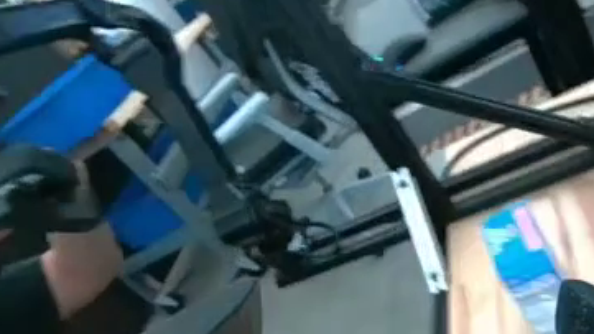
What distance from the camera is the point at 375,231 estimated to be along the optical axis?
762 mm

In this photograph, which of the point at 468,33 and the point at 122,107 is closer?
the point at 468,33

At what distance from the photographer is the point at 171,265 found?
3405 mm

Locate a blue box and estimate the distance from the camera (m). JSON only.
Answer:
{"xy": [530, 265], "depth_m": 0.392}

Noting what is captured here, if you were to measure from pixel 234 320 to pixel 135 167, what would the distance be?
8.588 feet

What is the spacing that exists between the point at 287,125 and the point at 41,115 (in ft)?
3.647

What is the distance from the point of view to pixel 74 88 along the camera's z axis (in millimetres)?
2478

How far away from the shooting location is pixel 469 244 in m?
0.631

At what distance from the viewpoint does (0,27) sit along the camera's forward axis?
1.953ft

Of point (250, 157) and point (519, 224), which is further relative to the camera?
point (250, 157)

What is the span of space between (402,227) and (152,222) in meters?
2.401

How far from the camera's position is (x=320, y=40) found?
0.571 m

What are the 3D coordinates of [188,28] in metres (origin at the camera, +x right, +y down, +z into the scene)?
(-0.695, -0.897, 3.688)

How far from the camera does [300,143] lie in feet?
7.130

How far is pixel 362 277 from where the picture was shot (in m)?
2.193

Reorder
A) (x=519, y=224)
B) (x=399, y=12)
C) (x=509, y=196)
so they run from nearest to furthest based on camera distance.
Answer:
(x=519, y=224)
(x=509, y=196)
(x=399, y=12)

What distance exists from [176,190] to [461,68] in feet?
6.257

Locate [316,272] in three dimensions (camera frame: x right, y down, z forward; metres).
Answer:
(0.031, 0.160, 0.800)
